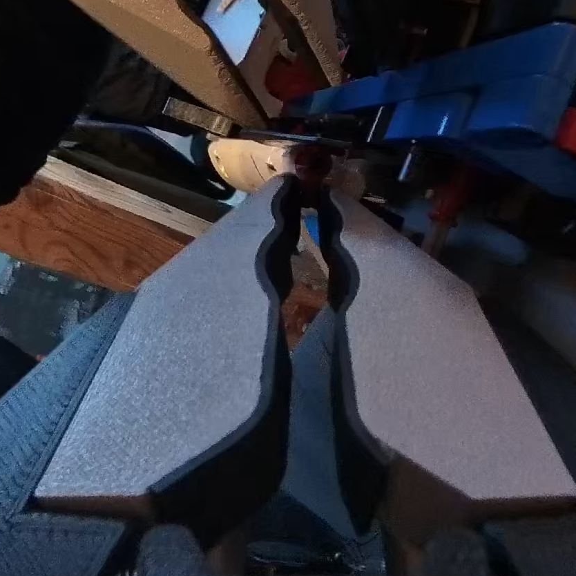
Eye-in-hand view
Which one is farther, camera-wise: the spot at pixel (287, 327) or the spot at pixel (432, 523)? spot at pixel (287, 327)
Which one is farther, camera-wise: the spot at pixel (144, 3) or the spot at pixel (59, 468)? spot at pixel (144, 3)
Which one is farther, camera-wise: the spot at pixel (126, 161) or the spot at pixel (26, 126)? spot at pixel (126, 161)
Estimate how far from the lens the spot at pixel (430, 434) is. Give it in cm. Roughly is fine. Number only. 7
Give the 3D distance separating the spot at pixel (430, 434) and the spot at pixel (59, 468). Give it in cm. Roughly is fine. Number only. 5
